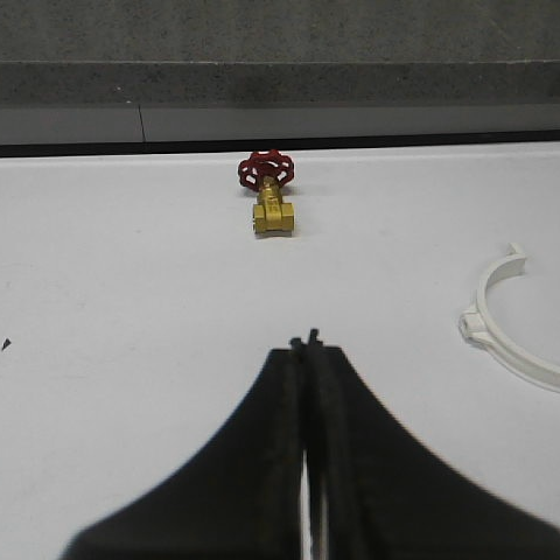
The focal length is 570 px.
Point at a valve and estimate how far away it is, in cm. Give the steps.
Pixel: (266, 172)
Edges: (265, 152), (265, 231)
Span in pixels = 231 − 152 = 79 px
Actual span ≈ 7.3 cm
Distance = focal length × actual span ÷ span in pixels = 570 × 7.3 ÷ 79 = 52.7 cm
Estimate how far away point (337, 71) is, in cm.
54.2
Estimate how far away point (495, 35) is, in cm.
57.8
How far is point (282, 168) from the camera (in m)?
0.521
